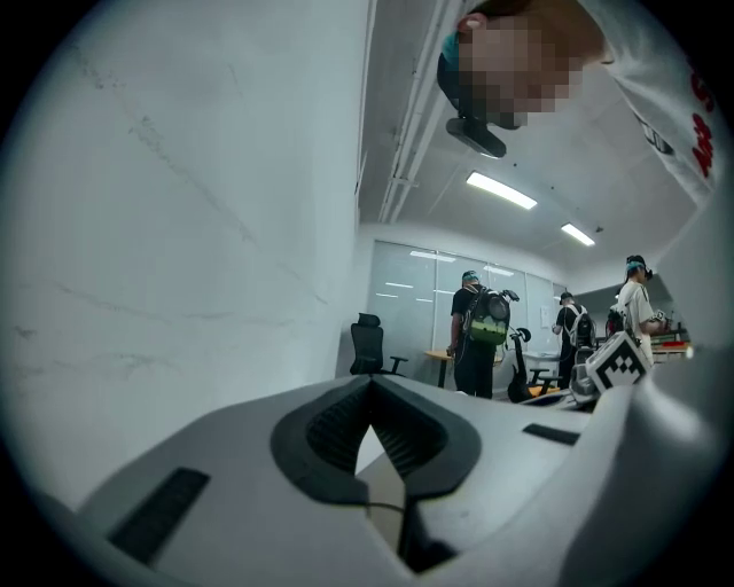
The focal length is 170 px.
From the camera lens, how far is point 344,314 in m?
2.29

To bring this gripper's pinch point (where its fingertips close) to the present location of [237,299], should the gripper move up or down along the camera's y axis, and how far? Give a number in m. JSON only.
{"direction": "up", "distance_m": 0.046}

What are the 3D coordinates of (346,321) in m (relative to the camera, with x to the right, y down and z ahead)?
(-0.259, 0.376, 2.279)

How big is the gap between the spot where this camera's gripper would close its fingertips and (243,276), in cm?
19.3

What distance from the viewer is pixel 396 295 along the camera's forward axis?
2445mm

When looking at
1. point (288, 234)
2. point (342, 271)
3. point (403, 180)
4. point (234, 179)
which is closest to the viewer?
point (234, 179)

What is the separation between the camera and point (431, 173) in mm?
2340

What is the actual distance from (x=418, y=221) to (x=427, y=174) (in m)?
0.79

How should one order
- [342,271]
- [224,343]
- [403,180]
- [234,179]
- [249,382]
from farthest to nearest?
[403,180] > [342,271] > [249,382] > [224,343] > [234,179]

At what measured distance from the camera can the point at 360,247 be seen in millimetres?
2504

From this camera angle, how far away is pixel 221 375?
0.15 metres

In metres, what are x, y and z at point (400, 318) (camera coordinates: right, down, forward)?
(0.484, 0.348, 2.390)

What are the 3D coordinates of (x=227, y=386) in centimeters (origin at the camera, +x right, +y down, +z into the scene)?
(-17.0, 11.5, 16.4)

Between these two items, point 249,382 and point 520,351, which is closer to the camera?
point 249,382

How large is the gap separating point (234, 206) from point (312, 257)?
0.34 meters

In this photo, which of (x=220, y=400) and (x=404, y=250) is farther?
(x=404, y=250)

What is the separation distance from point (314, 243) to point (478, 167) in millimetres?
3013

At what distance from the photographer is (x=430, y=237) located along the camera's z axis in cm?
265.5

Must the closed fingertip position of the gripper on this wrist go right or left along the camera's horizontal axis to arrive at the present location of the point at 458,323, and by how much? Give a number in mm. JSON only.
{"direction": "right", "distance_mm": 791}

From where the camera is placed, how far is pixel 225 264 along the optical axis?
15.3 centimetres

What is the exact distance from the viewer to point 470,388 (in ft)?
3.85

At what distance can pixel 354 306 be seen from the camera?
7.644 ft

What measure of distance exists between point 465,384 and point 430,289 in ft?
5.03

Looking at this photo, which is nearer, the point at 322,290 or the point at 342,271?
the point at 322,290

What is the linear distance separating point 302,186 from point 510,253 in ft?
12.72

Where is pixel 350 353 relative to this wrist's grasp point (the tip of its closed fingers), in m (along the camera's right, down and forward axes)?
(-0.211, 0.714, 2.019)

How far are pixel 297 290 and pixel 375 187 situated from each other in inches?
116.31
